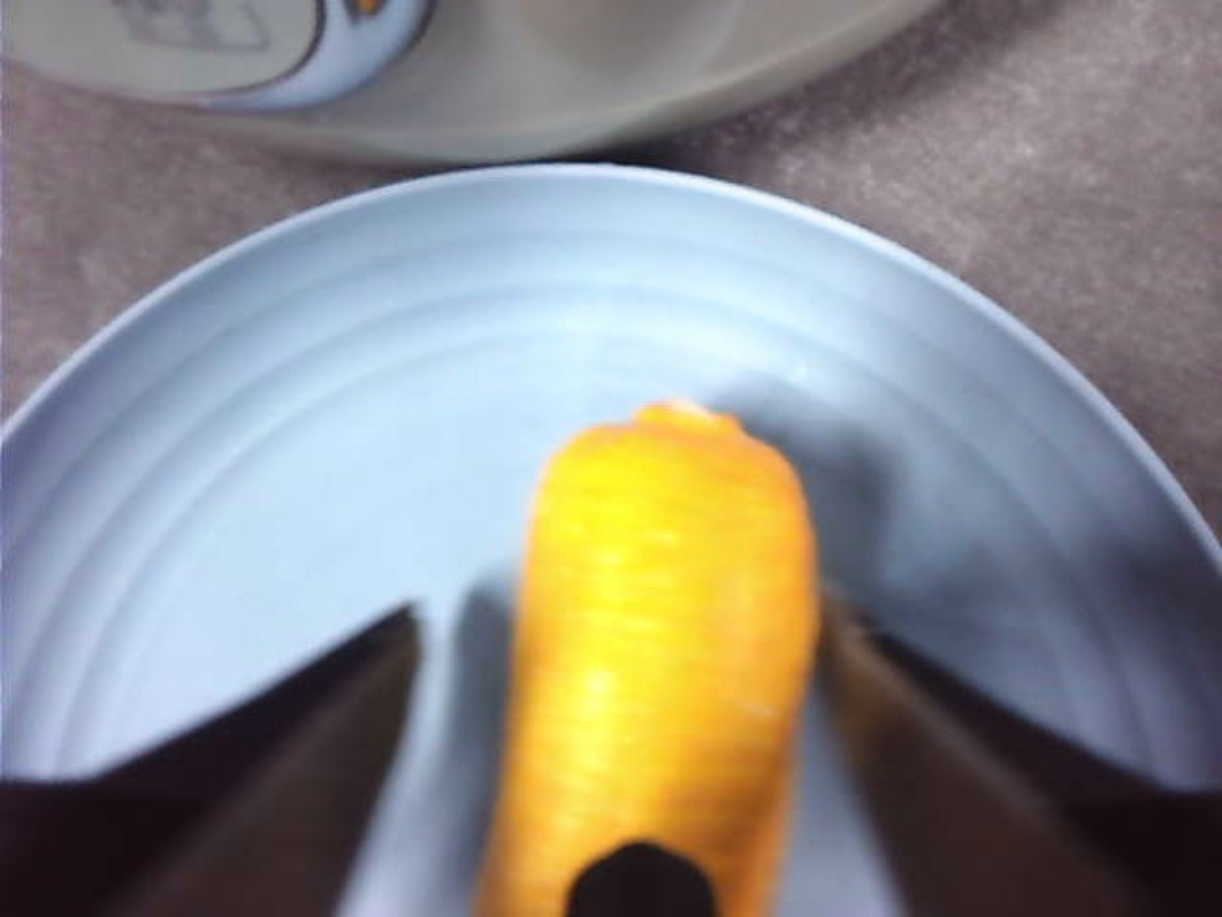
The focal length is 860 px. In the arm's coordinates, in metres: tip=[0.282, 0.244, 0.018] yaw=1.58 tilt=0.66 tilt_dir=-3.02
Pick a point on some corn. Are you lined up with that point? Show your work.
Corn: at (659, 648)
Spot straight below the gripper: (625, 622)
Error right in the image ≈ 0.006 m
Error up in the image ≈ -0.006 m
Image right, in the arm's axes = (cos(yaw), sin(yaw)) = (cos(1.58), sin(1.58)) = (-0.009, 1.000)
Image up, in the arm's axes = (-sin(yaw), cos(yaw)) = (-1.000, -0.009)
Move = error right × image right + error up × image up = 0.006 × (-0.009, 1.000) + (-0.006) × (-1.000, -0.009) = (0.006, 0.006) m
Target = tip + move = (0.282, 0.244) + (0.006, 0.006) = (0.288, 0.250) m
Length of the move = √(0.006² + 0.006²) = 0.008 m
Lined up (within 0.02 m)? 0.008 < 0.02, so yes
